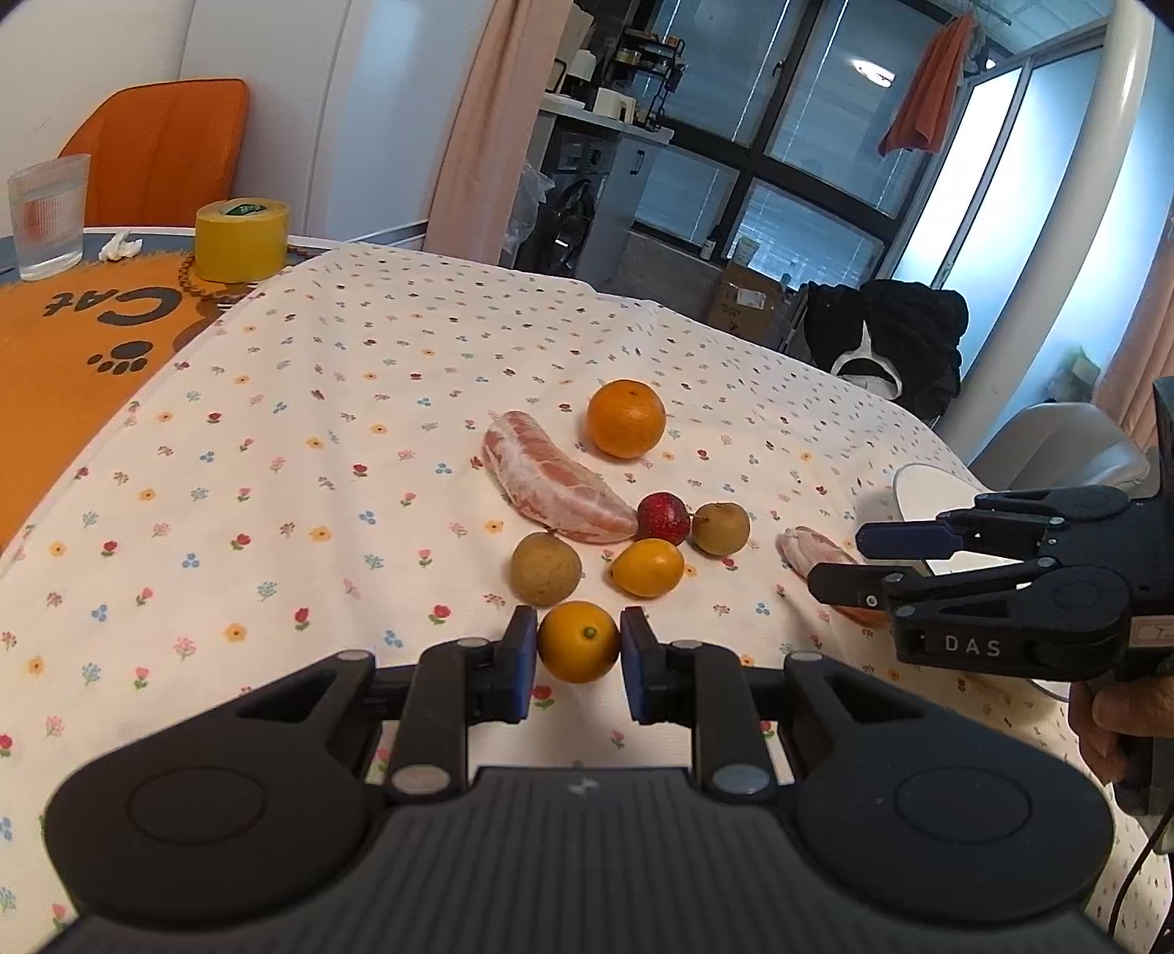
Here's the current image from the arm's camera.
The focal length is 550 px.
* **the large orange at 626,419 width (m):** 0.044
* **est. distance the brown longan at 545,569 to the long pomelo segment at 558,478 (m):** 0.052
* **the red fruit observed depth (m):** 0.237
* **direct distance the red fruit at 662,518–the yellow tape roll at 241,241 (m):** 0.356
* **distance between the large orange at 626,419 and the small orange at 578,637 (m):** 0.157
